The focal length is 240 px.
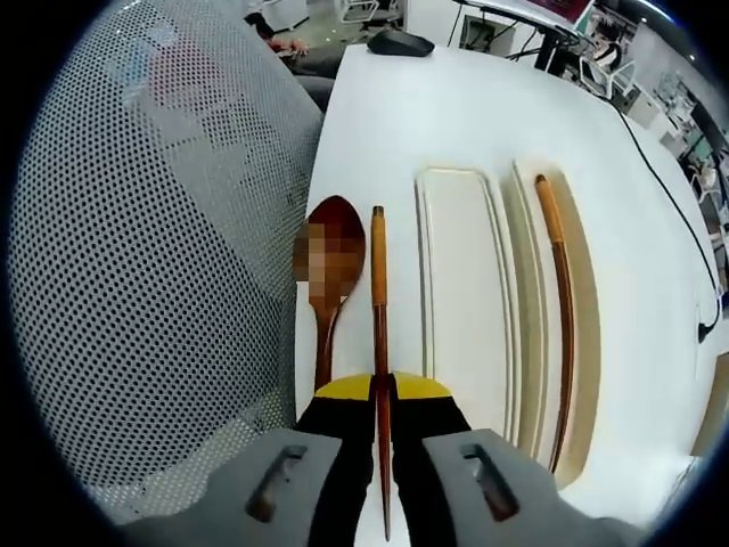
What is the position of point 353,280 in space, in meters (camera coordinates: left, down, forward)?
(0.013, 0.008, 0.139)

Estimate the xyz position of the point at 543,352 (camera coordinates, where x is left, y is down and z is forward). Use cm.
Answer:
(-10.0, 5.1, 11.2)

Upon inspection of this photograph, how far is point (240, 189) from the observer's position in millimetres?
126

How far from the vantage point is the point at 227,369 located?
0.349 feet

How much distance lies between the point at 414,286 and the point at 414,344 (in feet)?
0.113

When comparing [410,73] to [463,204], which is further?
[410,73]

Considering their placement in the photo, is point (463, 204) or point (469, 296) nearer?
point (469, 296)

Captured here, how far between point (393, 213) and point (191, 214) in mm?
124

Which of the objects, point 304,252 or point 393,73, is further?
point 393,73

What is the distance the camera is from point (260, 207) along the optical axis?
0.463ft

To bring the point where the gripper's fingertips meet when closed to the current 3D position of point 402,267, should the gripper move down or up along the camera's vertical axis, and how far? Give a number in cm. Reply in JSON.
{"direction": "up", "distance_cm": 5.5}

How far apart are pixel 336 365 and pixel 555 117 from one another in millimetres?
370

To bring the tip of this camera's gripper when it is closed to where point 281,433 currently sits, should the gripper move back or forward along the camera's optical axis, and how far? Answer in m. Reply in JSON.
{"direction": "back", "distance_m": 0.068}

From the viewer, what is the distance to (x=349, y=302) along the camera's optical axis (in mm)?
140

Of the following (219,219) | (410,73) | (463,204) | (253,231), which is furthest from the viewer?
(410,73)

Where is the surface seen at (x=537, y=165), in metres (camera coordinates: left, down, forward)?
(-0.141, -0.089, 0.164)

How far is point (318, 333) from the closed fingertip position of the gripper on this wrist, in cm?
4.8

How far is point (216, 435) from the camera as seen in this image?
0.087 m

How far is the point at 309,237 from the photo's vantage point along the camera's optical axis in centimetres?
13.7

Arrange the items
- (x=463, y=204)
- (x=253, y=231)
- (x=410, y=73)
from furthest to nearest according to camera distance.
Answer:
(x=410, y=73) → (x=463, y=204) → (x=253, y=231)

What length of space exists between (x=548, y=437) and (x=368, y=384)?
0.136 meters

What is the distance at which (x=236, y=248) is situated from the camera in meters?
0.123

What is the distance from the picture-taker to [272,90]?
0.461 feet

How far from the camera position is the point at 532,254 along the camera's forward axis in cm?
13.0

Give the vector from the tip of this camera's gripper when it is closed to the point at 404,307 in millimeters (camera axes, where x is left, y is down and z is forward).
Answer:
(-5, -32, 11)

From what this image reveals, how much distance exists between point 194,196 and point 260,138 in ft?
0.229

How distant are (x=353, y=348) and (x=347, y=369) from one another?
0.043 ft
